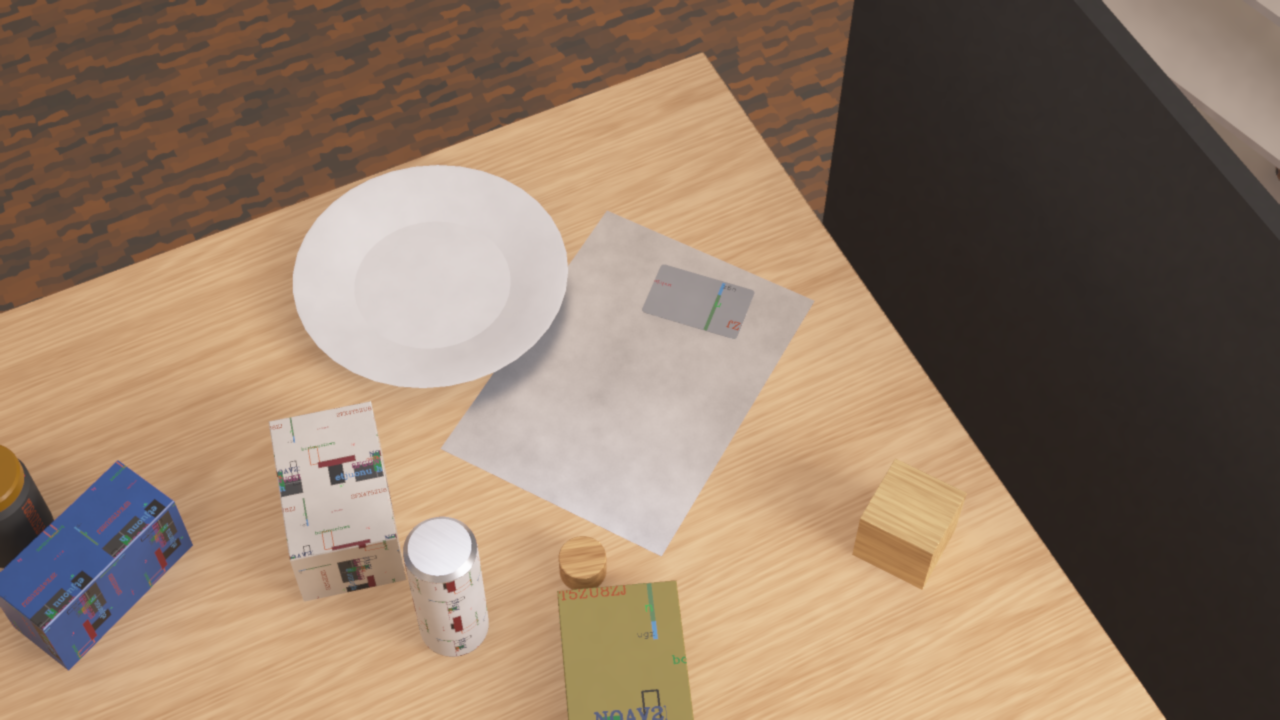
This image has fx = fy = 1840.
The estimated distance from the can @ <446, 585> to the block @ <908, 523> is 0.4 meters.
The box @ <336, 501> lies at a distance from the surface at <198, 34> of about 1.4 meters.
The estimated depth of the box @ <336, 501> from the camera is 1.4 meters.
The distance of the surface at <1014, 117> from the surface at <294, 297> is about 0.6 meters.
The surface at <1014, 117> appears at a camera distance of 1.6 meters.
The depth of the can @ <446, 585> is 1.3 meters.
